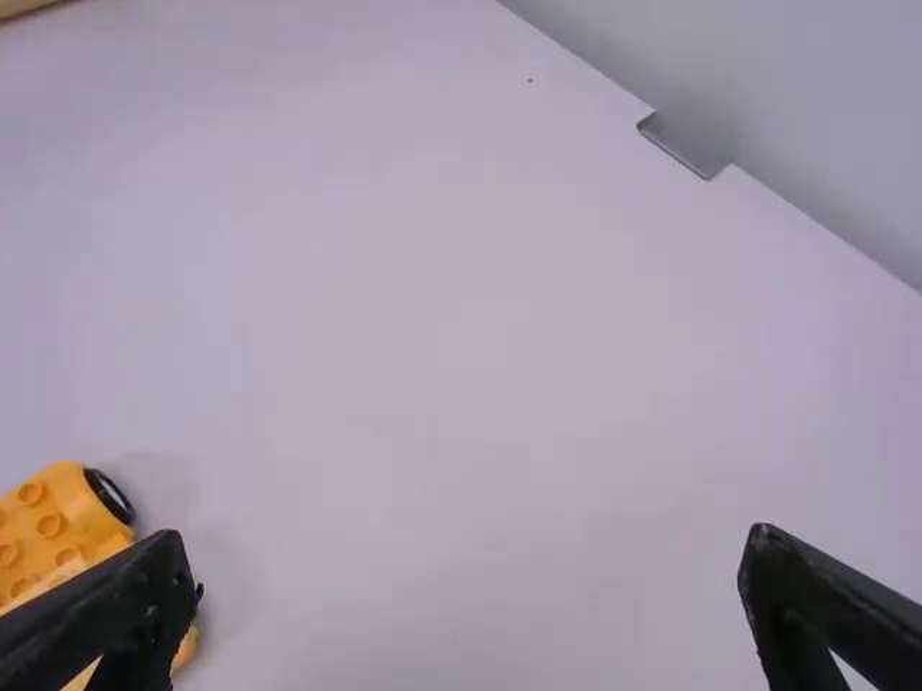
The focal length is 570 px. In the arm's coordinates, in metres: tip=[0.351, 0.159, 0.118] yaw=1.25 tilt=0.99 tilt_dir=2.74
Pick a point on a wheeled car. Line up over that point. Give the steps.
Wheeled car: at (56, 526)
Spot straight below the gripper: (426, 631)
Gap right in the image ≈ -0.135 m
Gap up in the image ≈ 0.030 m
Image right, in the arm's axes = (cos(yaw), sin(yaw)) = (cos(1.25), sin(1.25)) = (0.315, 0.949)
Image up, in the arm's axes = (-sin(yaw), cos(yaw)) = (-0.949, 0.315)
Move = gap right * image right + gap up * image up = -0.135 * (0.315, 0.949) + 0.030 * (-0.949, 0.315) = (-0.071, -0.119) m
New position = tip + move = (0.351, 0.159) + (-0.071, -0.119) = (0.280, 0.040) m
Length of the move = sqrt((-0.071)^2 + (-0.119)^2) = 0.139 m
Lined up before the move (within 0.02 m)? 0.139 >= 0.02, so no
